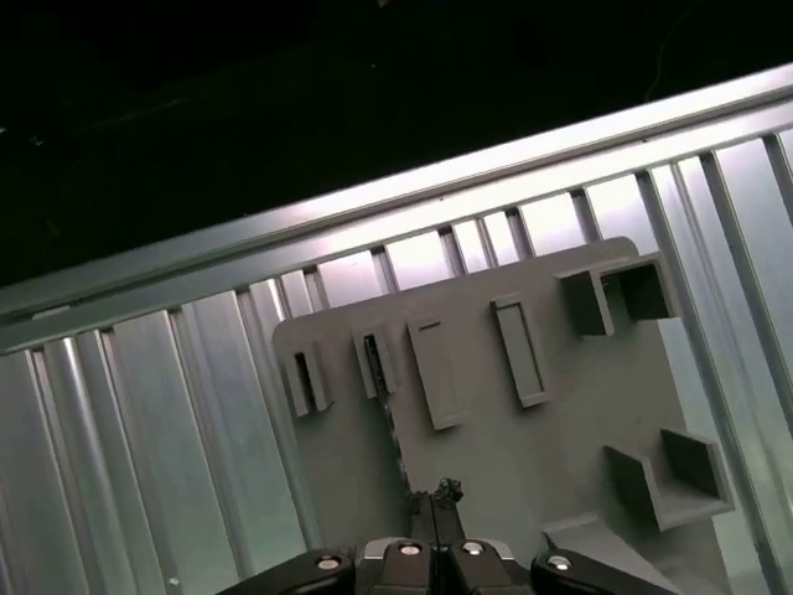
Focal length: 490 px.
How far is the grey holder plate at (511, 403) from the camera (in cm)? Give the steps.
Physical span ≈ 20.5 cm
Opposite edges: (315, 504), (680, 412)
Span in pixels = √((680 − 315)² + (504 − 412)²) = 376 px
Distance = focal length × physical span / span in pixels = 490 × 20.5 / 376 = 26.7 cm
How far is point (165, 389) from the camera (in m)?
0.269
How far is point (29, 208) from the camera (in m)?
0.967
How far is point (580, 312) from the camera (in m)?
0.255
